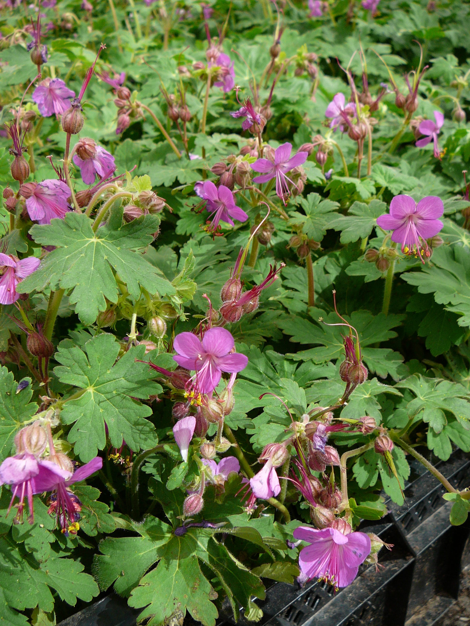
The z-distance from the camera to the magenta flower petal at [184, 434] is 25.4 centimetres.
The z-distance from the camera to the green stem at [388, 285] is 35.7 centimetres.
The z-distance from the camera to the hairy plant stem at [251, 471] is 30.7 centimetres.
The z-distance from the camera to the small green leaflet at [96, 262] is 27.2 centimetres.
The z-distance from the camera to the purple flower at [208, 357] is 24.9 centimetres.
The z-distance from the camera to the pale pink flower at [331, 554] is 25.1 centimetres.
